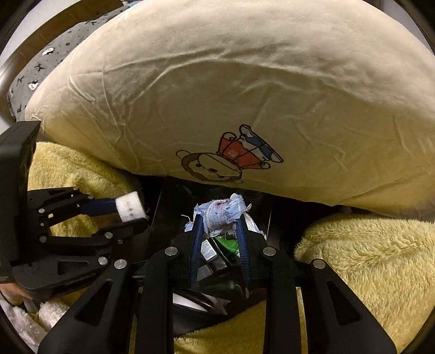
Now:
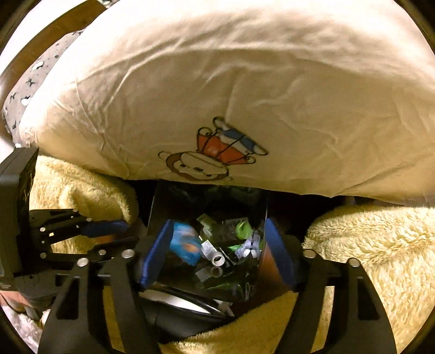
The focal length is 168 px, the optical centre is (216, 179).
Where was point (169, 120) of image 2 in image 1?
[197, 121]
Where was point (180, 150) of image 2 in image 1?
[200, 150]
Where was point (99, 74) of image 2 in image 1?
[132, 67]
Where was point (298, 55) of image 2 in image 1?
[325, 82]
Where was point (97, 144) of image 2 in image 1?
[113, 136]
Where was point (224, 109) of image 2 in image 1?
[252, 118]
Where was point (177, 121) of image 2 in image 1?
[205, 123]
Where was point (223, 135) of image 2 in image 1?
[245, 141]
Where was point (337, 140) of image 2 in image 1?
[344, 155]
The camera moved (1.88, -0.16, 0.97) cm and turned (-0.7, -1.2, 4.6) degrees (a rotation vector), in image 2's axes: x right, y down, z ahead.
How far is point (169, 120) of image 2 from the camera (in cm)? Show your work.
Same point in image 1: (197, 121)
Lens distortion: small
With the camera's turn undone = (197, 121) rotated by (0.7, 1.2, -4.6) degrees = (196, 120)
Shift in x = 196 - 169 = 27 px
Pixels from centre = 196 - 216 = -20 px
Depth = (focal length · move right - pixels from centre · move ahead) / shift = (168 · 1.88 - (-20) · 0.97) / 27 = (315.84 - (-19.4)) / 27 = 335.24 / 27 = 12.4 cm
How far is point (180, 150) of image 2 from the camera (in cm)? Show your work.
Same point in image 1: (200, 150)
Lens distortion: small
With the camera's turn undone = (200, 150) rotated by (0.7, 1.2, -4.6) degrees = (201, 149)
Shift in x = 201 - 180 = 21 px
Pixels from centre = 201 - 216 = -15 px
Depth = (focal length · move right - pixels from centre · move ahead) / shift = (168 · 1.88 - (-15) · 0.97) / 21 = (315.84 - (-14.55)) / 21 = 330.39 / 21 = 15.7 cm
